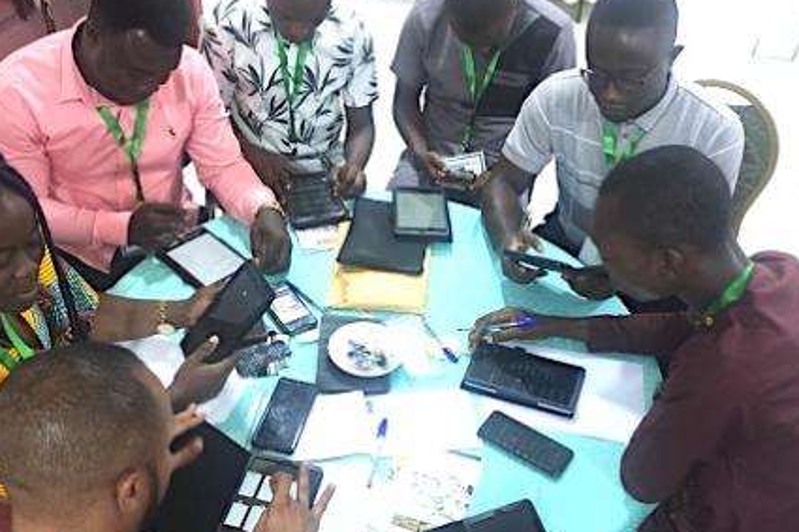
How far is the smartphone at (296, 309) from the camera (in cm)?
191.8
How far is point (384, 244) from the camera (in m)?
2.098
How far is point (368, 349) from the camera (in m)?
1.847
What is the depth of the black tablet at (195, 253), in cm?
208.6
